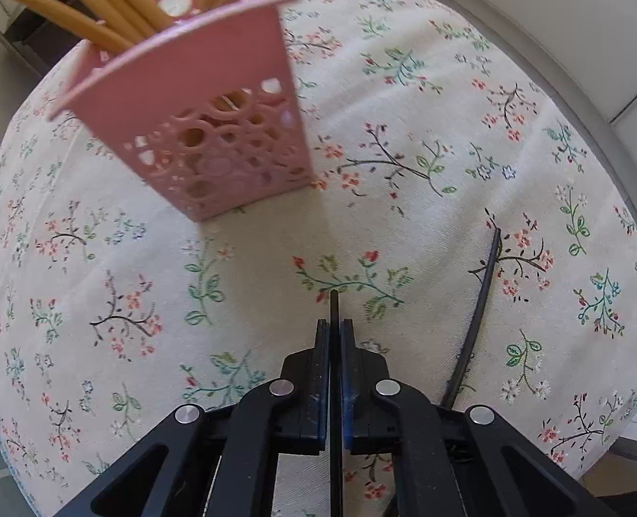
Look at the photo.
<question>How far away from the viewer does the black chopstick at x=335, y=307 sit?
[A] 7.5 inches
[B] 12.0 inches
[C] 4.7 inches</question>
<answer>C</answer>
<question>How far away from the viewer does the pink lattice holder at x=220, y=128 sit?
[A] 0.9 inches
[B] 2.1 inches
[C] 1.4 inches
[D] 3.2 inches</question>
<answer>D</answer>
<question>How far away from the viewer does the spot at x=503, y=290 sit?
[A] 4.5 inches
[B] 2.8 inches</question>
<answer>A</answer>
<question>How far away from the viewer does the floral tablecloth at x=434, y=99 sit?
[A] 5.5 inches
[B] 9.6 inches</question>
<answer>A</answer>
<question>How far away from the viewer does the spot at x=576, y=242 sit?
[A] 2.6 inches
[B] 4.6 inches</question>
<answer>B</answer>
